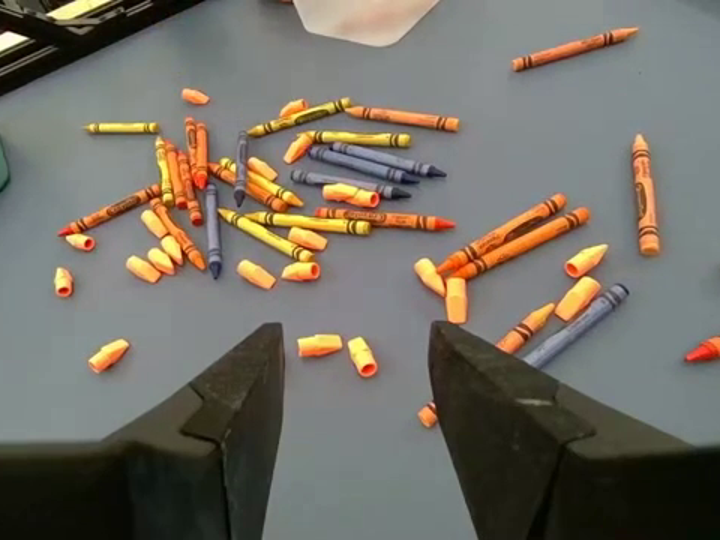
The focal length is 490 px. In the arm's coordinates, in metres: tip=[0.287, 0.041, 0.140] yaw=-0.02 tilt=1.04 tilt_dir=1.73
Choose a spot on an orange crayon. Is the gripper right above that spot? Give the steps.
Orange crayon: pixel (620, 35)
Spot straight below the gripper: (426, 500)
Offset right in the picture ~ 0.188 m
Offset up in the picture ~ 0.312 m
Picture right, in the arm's axes = (cos(yaw), sin(yaw)) = (cos(-0.02), sin(-0.02)) = (1.000, -0.020)
Picture up, in the arm's axes = (-sin(yaw), cos(yaw)) = (0.020, 1.000)
Move = offset right * picture right + offset up * picture up = 0.188 * (1.000, -0.020) + 0.312 * (0.020, 1.000) = (0.194, 0.308) m
Goal = tip + move = (0.287, 0.041) + (0.194, 0.308) = (0.481, 0.349) m
Length of the move = sqrt(0.194**2 + 0.308**2) = 0.364 m
Lined up (within 0.02 m)? 0.364 >= 0.02, so no
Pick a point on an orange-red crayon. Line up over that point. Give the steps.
Orange-red crayon: pixel (573, 219)
Spot straight below the gripper: (426, 500)
Offset right in the picture ~ 0.104 m
Offset up in the picture ~ 0.142 m
Picture right, in the arm's axes = (cos(yaw), sin(yaw)) = (cos(-0.02), sin(-0.02)) = (1.000, -0.020)
Picture up, in the arm's axes = (-sin(yaw), cos(yaw)) = (0.020, 1.000)
Move = offset right * picture right + offset up * picture up = 0.104 * (1.000, -0.020) + 0.142 * (0.020, 1.000) = (0.107, 0.140) m
Goal = tip + move = (0.287, 0.041) + (0.107, 0.140) = (0.394, 0.181) m
Length of the move = sqrt(0.107**2 + 0.140**2) = 0.176 m
Lined up before moving (within 0.02 m)? 0.176 >= 0.02, so no
